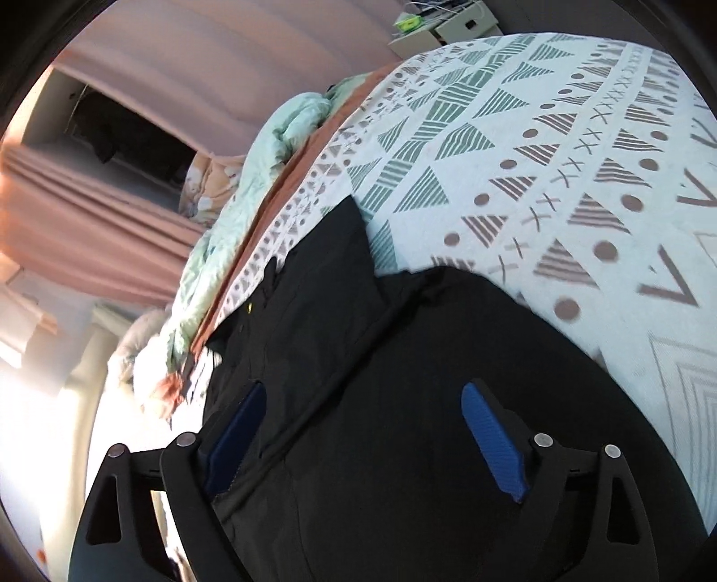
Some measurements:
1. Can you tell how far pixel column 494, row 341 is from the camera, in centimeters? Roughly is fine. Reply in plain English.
In this image, the depth of pixel column 494, row 341 is roughly 15 centimeters.
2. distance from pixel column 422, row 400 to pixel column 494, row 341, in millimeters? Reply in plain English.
Pixel column 422, row 400 and pixel column 494, row 341 are 60 millimeters apart.
